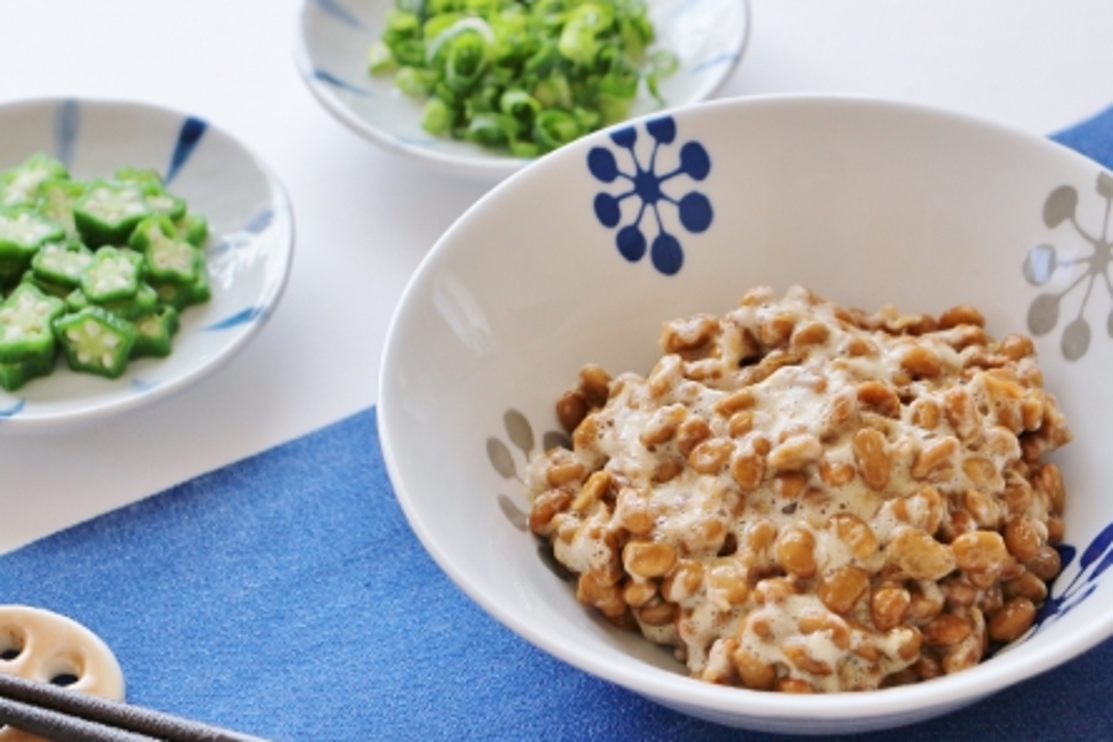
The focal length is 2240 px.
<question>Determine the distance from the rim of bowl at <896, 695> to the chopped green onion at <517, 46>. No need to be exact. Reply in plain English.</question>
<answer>My estimate is 21 centimeters.</answer>
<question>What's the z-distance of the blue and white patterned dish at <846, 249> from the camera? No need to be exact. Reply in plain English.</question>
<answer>Roughly 41 centimeters.</answer>
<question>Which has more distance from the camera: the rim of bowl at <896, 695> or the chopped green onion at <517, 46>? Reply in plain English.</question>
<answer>The chopped green onion, by depth.</answer>
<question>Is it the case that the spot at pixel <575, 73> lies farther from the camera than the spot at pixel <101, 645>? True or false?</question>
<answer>true</answer>
